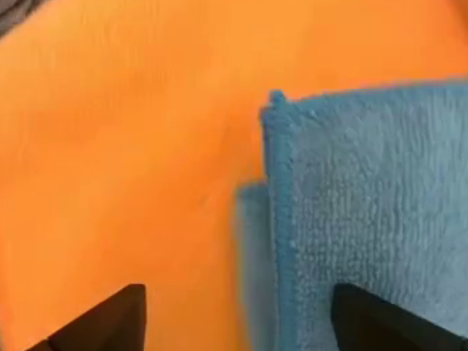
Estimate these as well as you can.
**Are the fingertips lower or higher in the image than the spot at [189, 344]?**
In the image, the fingertips appear higher than the spot at [189, 344].

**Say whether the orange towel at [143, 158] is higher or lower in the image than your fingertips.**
The orange towel at [143, 158] is higher in the image.

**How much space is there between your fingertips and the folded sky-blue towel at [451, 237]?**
Distance is 5.3 cm.

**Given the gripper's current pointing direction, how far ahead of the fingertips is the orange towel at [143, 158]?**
That'd be 4.0 cm.

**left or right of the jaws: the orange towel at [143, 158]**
Going by the photo, left.

